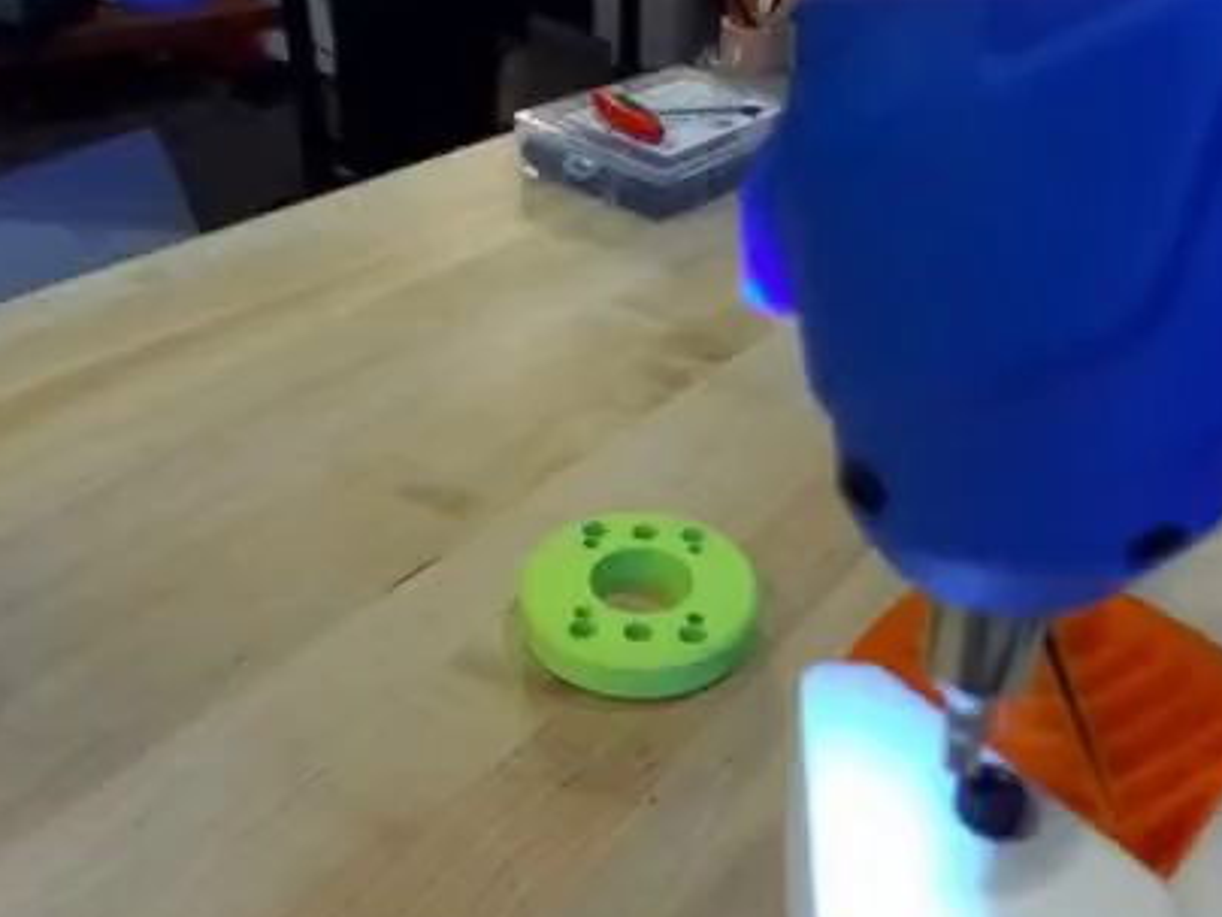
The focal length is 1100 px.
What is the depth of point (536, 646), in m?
0.389
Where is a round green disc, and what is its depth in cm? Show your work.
Location: (639, 579)
Edges: (518, 605), (757, 605)
Apparent span = 757 - 518 = 239 px
Actual span ≈ 8.6 cm
Depth = focal length * actual span / apparent span = 1100 * 8.6 / 239 = 39.6 cm
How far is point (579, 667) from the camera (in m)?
0.381
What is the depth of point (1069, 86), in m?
0.073
